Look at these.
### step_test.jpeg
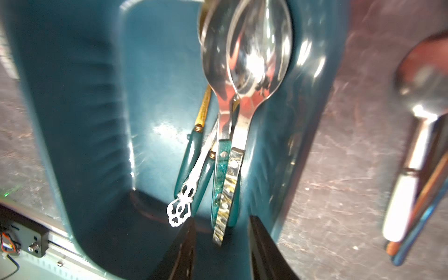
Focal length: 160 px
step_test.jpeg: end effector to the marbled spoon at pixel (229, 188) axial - 2 inches
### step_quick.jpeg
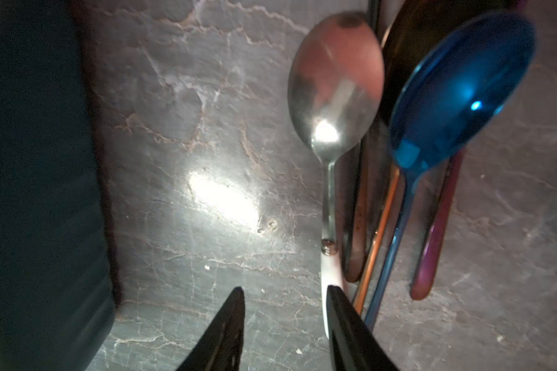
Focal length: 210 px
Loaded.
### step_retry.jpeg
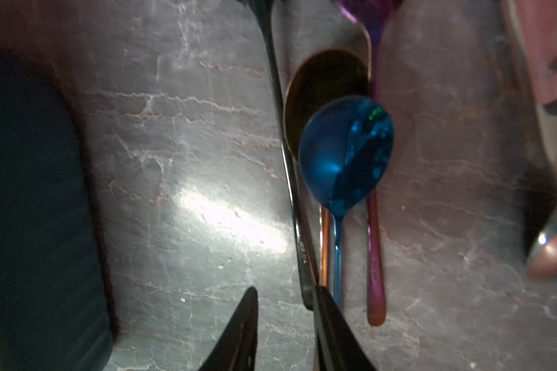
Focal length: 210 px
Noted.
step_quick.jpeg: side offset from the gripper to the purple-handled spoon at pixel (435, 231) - Right 3 inches
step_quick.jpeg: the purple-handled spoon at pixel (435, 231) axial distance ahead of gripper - 1 inch
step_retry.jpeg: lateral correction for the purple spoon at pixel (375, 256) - Right
